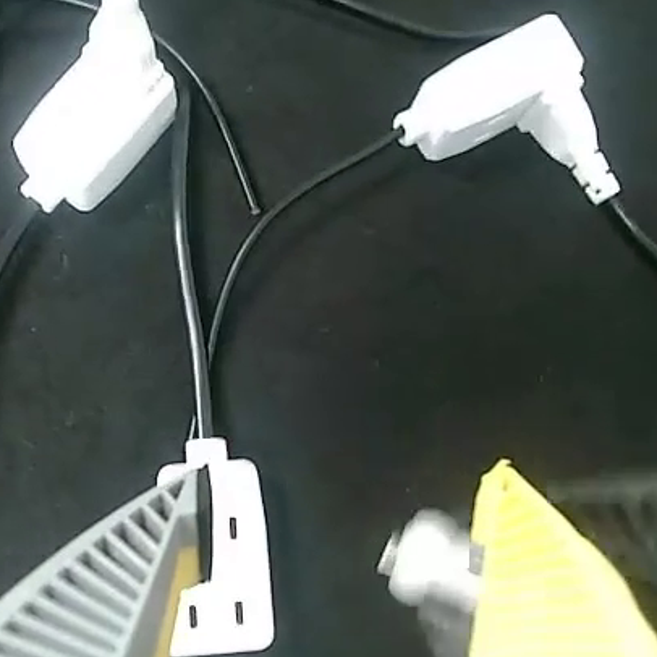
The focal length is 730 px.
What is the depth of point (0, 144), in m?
0.240
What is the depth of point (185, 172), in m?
0.239
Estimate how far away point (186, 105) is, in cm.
24.5
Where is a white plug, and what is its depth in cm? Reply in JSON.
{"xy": [105, 114], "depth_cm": 22.0}
